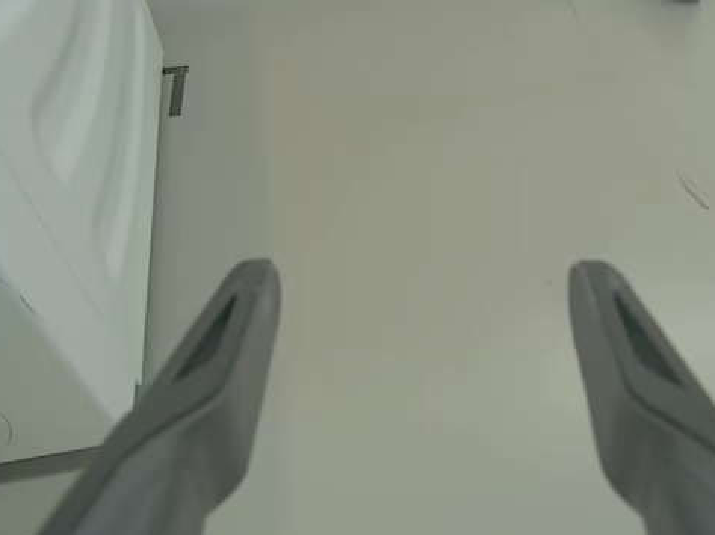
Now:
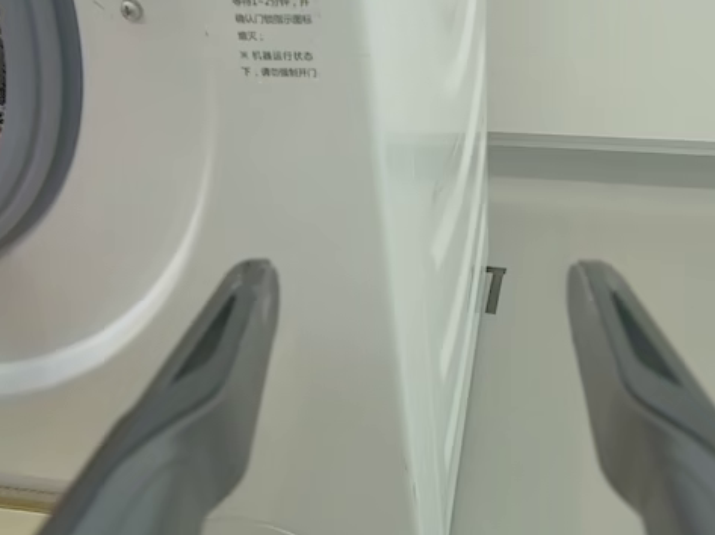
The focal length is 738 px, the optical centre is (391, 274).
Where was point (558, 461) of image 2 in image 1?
[258, 251]
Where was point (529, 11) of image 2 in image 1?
out of view
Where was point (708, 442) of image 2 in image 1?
on the gripper
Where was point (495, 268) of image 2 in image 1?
[174, 68]
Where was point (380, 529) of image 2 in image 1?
[12, 358]
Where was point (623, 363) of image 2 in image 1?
on the gripper
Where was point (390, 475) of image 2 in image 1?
out of view
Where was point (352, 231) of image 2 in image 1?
out of view
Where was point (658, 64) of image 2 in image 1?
out of view
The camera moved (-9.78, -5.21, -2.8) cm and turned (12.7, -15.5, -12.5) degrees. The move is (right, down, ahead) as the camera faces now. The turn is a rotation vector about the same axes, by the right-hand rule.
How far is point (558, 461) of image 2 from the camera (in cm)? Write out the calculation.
Same point in image 1: (258, 251)
Lens distortion: small
With the camera's turn undone = (258, 251) rotated by (-12.7, 15.5, 12.5) degrees = (448, 409)
Shift in x = 448 − 558 = -110 px
Pixels from centre = 448 − 391 = 57 px
Depth = (focal length × move right − pixels from centre × move ahead) ÷ shift = (738 × (-9.78) − 57 × (-2.8)) ÷ (-110) = (-7217.64 − (-159.6)) ÷ (-110) = -7058.04 ÷ (-110) = 64.2 cm
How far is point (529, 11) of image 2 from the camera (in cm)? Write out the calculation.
Same point in image 1: out of view, so can't triangulate
Depth by eye ≈ 86.3 cm
